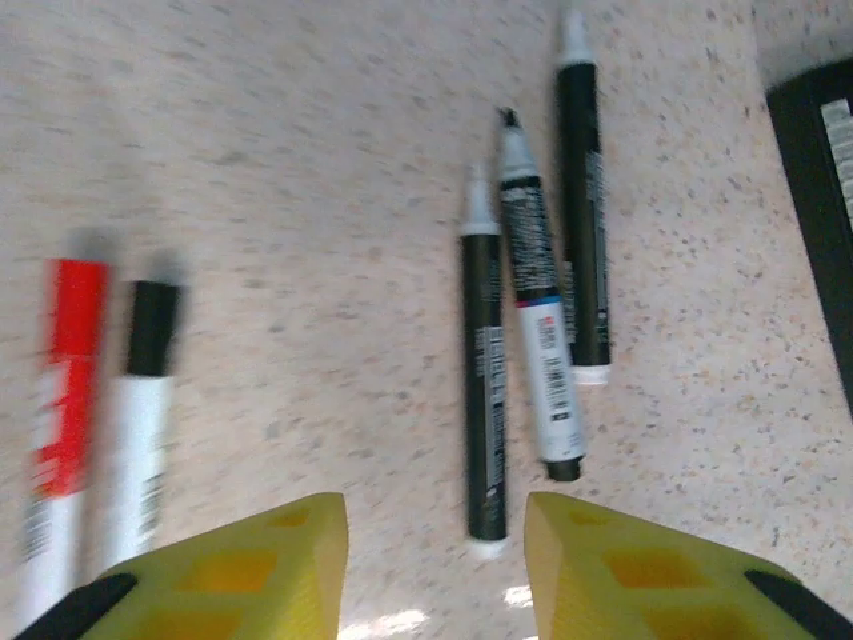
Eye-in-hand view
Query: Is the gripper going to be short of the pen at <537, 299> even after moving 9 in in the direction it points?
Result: No
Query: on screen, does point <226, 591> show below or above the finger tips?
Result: Below
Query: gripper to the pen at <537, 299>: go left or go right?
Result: right
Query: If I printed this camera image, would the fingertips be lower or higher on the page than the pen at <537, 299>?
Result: Lower
